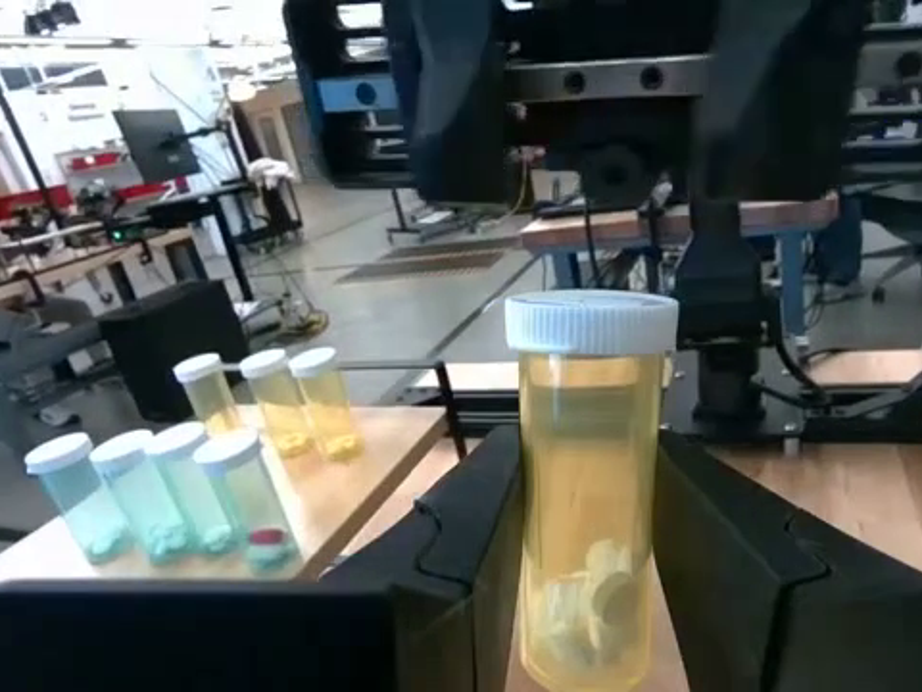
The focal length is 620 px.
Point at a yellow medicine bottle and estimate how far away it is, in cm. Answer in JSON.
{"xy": [314, 366], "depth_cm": 34.5}
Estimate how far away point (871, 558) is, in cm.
6.4
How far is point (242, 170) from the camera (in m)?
4.343
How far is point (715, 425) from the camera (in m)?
0.551
